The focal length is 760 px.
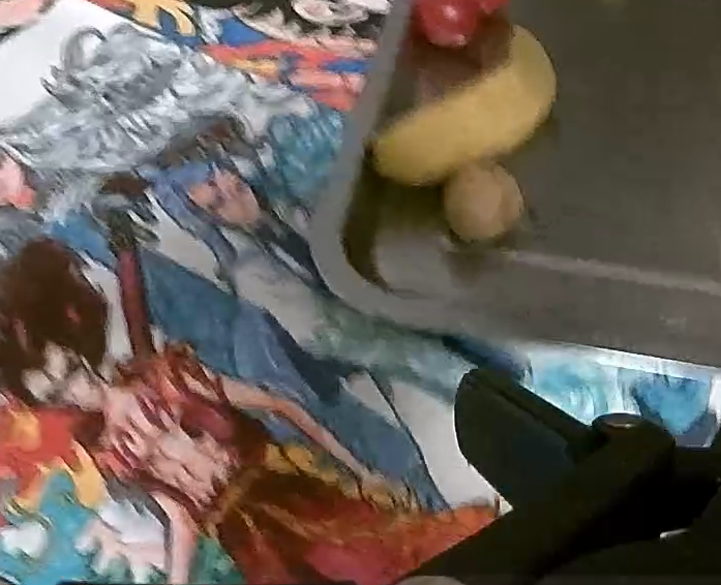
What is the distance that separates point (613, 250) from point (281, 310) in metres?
0.124

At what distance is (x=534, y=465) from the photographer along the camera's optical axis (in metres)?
0.106

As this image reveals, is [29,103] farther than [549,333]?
Yes

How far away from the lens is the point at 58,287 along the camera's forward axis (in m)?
0.257

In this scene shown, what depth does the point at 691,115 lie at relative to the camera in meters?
0.315

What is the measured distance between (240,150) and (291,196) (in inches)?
1.25

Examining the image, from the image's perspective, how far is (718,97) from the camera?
320 mm

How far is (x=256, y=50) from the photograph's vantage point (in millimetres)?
344

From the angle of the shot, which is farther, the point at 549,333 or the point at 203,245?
the point at 203,245

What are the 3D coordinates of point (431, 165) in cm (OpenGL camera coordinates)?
(2.7, 4.6, -28.1)

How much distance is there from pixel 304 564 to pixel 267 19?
0.845 feet

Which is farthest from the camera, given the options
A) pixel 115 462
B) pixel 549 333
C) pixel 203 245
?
pixel 203 245

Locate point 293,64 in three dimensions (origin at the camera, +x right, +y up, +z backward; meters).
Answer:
(-0.029, 0.102, -0.338)

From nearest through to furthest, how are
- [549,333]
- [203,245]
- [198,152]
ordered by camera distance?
1. [549,333]
2. [203,245]
3. [198,152]

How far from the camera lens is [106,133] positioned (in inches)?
12.20

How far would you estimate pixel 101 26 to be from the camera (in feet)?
1.141

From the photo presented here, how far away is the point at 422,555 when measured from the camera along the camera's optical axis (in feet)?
0.726

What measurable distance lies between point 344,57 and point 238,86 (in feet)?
0.170

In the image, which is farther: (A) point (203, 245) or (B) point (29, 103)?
(B) point (29, 103)

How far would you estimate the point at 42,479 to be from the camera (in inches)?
8.56

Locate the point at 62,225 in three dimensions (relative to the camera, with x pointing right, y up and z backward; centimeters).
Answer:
(-11.2, 2.4, -27.8)

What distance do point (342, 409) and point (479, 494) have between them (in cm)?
5.2

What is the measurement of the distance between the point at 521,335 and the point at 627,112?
0.129 meters
